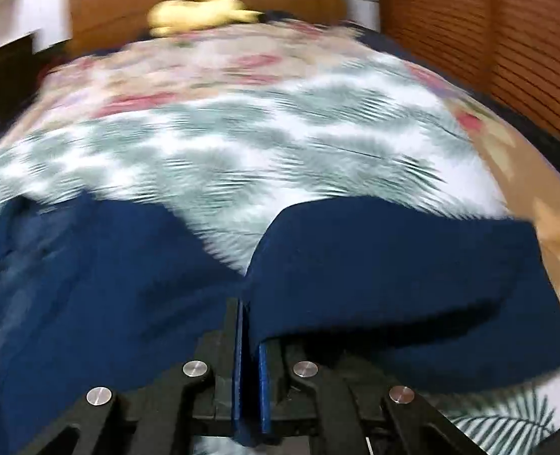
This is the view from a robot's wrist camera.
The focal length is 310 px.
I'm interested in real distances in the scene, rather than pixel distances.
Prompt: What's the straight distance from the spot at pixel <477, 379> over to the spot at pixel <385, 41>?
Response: around 114.1 cm

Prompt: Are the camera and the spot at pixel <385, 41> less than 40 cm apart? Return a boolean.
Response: false

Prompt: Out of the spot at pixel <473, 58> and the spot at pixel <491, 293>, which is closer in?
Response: the spot at pixel <491, 293>

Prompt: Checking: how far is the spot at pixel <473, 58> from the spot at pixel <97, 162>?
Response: around 86.6 cm

